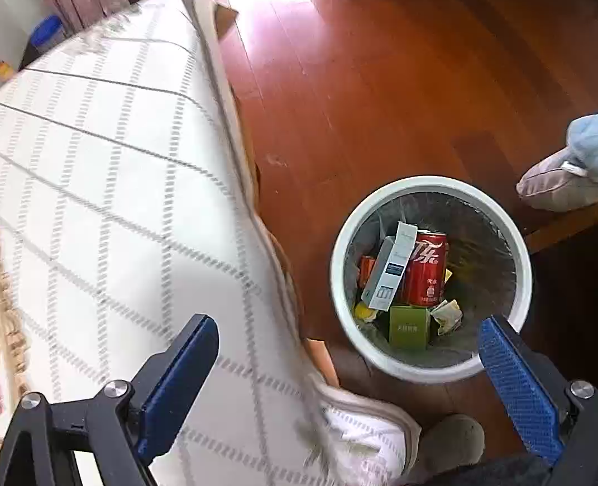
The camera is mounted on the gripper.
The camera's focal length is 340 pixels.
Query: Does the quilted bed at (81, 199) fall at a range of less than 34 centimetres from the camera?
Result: yes
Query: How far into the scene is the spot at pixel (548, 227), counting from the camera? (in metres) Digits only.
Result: 0.448
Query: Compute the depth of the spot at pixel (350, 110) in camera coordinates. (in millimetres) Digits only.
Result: 744
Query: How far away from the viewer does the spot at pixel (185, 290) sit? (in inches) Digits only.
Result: 8.6
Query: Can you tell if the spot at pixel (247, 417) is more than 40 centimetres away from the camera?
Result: no
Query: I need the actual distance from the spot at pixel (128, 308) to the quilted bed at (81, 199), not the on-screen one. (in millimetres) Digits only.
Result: 105
